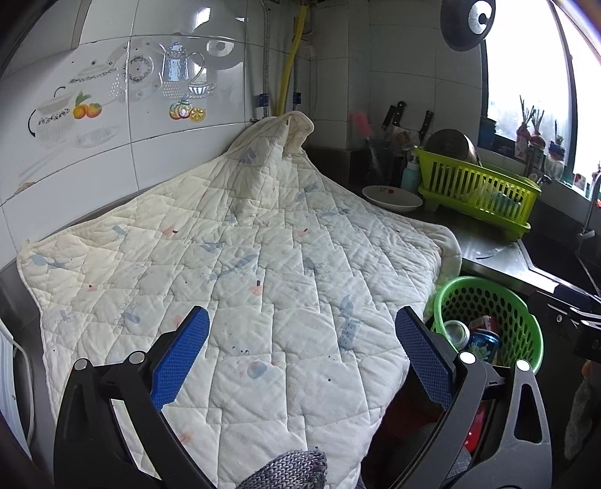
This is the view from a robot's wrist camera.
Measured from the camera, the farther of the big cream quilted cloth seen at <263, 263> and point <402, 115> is point <402, 115>.
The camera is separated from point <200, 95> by 43.1 centimeters.
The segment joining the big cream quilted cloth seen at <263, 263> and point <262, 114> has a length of 48.5 centimeters.
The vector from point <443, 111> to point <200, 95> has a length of 85.4 centimeters.
